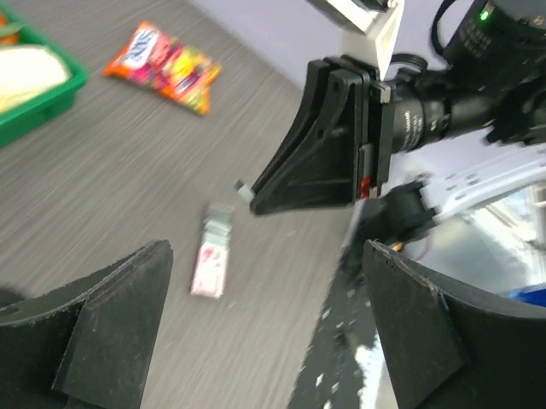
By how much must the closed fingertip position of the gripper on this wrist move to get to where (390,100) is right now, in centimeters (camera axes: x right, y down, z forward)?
(7.9, -8.6, 6.6)

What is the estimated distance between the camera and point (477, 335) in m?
0.068

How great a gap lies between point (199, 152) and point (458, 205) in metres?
0.406

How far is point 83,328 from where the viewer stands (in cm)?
7.8

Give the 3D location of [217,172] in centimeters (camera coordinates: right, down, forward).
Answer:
(-9.1, -5.5, 54.5)

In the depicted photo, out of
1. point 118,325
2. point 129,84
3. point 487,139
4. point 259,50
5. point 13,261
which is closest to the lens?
point 118,325

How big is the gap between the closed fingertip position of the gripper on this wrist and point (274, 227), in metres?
0.398

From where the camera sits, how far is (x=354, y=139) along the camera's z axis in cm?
23.1

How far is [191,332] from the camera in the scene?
415 millimetres

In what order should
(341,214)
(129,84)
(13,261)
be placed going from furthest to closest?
(341,214) → (129,84) → (13,261)

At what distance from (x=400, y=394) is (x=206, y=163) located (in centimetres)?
47.8

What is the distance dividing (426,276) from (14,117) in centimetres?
46.1

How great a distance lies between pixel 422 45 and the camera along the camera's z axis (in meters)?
0.648

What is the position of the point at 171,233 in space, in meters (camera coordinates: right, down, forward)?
(-0.141, 0.038, 0.462)

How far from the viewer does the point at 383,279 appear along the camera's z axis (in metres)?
0.123

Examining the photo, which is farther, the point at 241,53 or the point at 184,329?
the point at 241,53

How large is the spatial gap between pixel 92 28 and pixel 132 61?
11.0 centimetres

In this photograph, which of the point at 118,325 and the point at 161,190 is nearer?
the point at 118,325

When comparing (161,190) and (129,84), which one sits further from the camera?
(129,84)

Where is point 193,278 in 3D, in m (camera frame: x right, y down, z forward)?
(-0.108, 0.096, 0.447)

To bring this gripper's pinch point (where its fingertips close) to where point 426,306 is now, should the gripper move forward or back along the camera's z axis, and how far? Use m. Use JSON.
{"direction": "back", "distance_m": 0.059}

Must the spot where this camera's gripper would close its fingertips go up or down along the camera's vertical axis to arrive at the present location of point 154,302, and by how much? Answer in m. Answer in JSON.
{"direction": "down", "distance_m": 0.018}

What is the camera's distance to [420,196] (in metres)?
0.517

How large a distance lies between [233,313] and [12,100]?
374 millimetres

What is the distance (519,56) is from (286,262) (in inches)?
15.42

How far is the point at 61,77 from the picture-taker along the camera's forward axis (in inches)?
16.89

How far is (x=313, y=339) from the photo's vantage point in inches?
19.21
